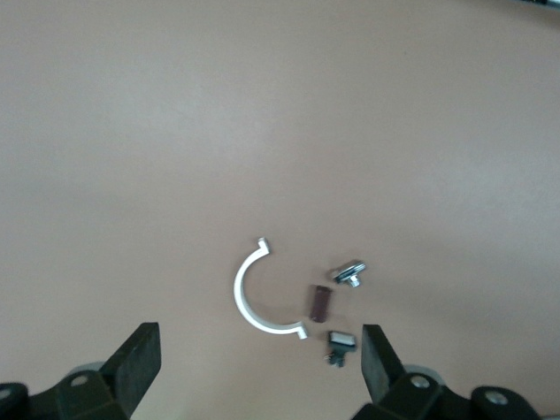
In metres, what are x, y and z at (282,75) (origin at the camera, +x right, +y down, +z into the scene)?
(0.005, -0.232, 0.594)

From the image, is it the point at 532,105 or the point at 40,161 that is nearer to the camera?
the point at 532,105

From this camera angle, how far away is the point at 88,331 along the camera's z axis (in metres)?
0.677

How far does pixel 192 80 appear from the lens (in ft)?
1.989

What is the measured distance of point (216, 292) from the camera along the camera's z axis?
0.648m

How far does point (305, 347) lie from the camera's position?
0.647 m

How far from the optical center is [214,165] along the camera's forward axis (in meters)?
0.620

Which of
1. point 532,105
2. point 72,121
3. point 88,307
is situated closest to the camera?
point 532,105

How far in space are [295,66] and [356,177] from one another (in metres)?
0.219

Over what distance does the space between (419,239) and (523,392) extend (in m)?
0.352

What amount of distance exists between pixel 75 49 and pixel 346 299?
66.7 cm

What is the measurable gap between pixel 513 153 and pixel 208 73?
545 millimetres

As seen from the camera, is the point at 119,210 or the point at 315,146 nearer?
the point at 315,146

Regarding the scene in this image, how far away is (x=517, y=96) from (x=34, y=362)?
1.037 meters

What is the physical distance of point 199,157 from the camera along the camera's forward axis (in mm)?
621

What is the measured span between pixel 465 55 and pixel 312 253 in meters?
0.424

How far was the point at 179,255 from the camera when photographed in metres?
0.645

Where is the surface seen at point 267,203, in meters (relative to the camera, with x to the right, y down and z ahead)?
(-0.022, -0.011, 0.621)

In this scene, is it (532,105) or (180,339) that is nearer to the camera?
(532,105)

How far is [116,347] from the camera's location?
0.676 metres

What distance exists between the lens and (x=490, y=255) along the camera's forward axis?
602 millimetres

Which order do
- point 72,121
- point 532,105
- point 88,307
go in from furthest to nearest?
point 88,307
point 72,121
point 532,105

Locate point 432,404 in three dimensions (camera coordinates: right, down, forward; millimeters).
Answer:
(43, 55, 95)
